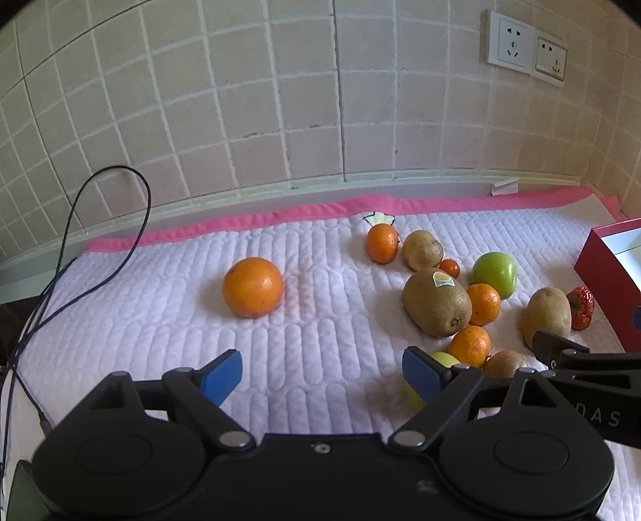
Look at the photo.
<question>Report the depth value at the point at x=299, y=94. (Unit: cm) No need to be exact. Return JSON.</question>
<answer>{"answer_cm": 31}</answer>
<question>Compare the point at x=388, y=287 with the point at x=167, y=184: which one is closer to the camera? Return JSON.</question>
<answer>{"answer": "point at x=388, y=287"}</answer>
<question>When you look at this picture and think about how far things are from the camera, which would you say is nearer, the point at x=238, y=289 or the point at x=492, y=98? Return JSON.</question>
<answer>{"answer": "point at x=238, y=289"}</answer>
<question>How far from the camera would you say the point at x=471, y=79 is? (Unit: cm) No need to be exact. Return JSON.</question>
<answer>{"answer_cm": 30}</answer>
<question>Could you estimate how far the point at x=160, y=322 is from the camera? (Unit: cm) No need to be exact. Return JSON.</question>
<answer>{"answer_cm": 25}</answer>
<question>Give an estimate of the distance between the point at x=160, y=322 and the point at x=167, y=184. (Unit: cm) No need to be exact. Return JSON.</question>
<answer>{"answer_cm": 22}</answer>
